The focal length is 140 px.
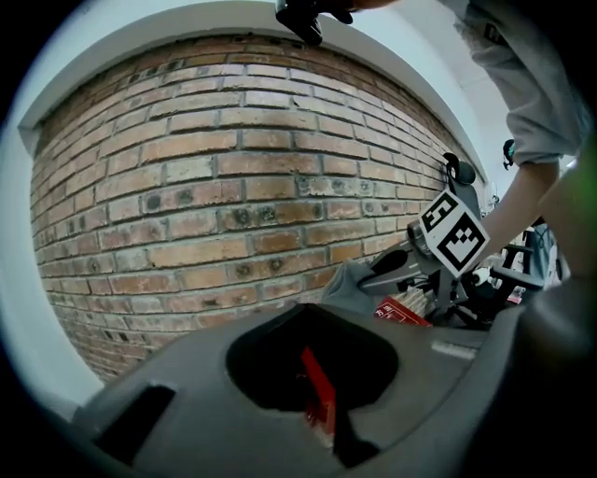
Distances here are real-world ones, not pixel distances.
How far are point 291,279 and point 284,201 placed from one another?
0.19 m

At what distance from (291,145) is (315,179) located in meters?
0.10

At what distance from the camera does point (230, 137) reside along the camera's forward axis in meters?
0.25

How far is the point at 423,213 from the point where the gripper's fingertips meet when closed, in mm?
204

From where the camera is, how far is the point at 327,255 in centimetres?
36.9

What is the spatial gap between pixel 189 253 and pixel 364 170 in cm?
50.2

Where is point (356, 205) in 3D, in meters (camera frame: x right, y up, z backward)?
(0.158, 0.090, -0.380)

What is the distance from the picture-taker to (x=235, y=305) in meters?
0.30

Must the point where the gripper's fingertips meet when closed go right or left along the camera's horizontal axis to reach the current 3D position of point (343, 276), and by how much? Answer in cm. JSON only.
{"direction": "right", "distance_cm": 6.0}

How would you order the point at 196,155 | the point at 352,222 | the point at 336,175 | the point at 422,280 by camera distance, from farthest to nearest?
the point at 352,222 → the point at 336,175 → the point at 196,155 → the point at 422,280

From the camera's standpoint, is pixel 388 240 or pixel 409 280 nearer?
pixel 409 280

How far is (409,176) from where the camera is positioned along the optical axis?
454 millimetres

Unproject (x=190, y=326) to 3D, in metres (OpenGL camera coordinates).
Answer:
(-0.283, -0.229, -0.270)

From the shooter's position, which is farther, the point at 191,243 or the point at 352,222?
the point at 352,222

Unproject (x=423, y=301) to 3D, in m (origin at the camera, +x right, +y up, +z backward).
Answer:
(0.750, -0.390, -0.654)

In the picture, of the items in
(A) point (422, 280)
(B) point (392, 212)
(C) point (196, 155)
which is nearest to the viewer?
(A) point (422, 280)

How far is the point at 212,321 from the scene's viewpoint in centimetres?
28.9

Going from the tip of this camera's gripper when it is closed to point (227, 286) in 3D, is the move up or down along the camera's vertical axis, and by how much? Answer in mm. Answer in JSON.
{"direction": "down", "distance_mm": 59}

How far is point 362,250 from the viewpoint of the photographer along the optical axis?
0.41m

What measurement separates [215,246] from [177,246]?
0.09 m

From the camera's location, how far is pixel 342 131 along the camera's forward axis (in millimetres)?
336

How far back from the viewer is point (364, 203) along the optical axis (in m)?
0.39

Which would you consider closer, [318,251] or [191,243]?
[191,243]

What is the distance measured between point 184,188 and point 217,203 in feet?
0.27

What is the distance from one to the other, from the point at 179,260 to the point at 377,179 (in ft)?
1.90

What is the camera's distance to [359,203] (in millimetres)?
383

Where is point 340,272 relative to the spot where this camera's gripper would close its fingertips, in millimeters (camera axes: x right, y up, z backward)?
(56, -4, -112)
